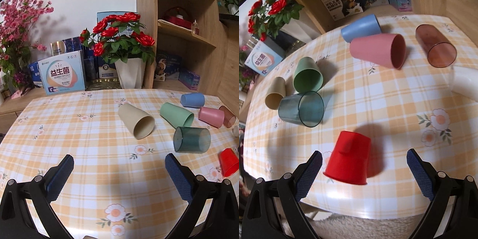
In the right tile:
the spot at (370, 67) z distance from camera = 23.1 centimetres
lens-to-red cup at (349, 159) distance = 13.3 centimetres
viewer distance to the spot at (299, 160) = 22.5 centimetres
